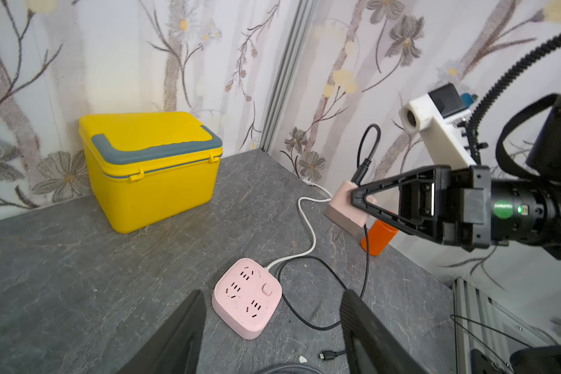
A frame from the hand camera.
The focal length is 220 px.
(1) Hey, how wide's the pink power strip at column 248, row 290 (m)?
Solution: 0.098 meters
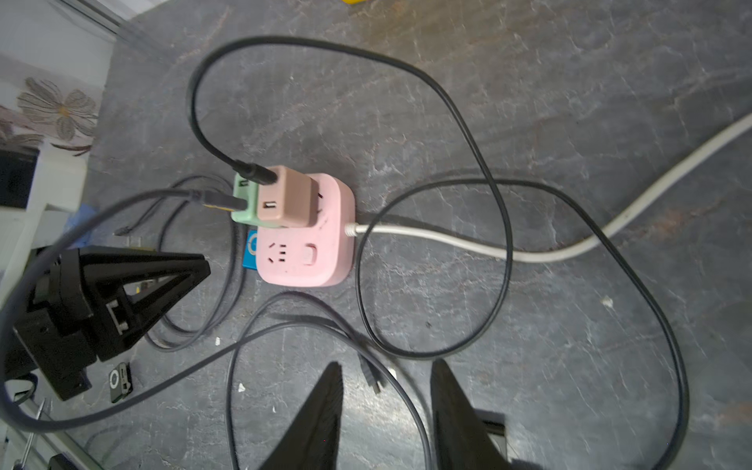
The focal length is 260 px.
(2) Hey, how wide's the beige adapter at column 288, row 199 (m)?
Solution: 0.046 meters
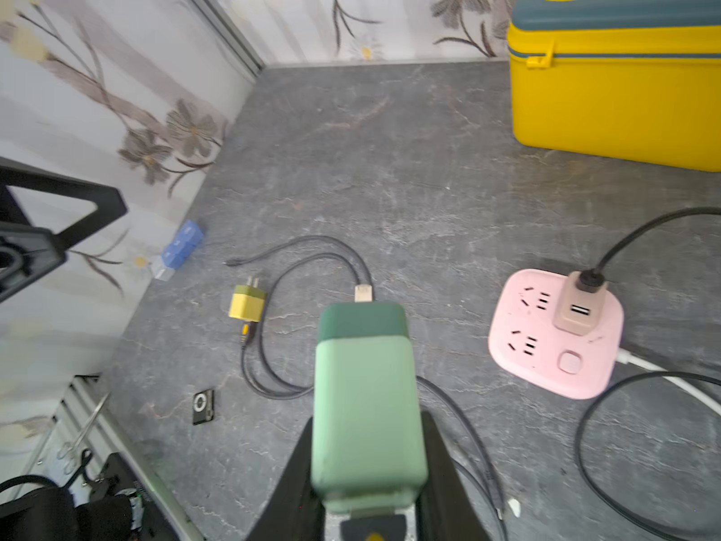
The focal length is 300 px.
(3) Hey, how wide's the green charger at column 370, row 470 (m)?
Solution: 0.025 meters
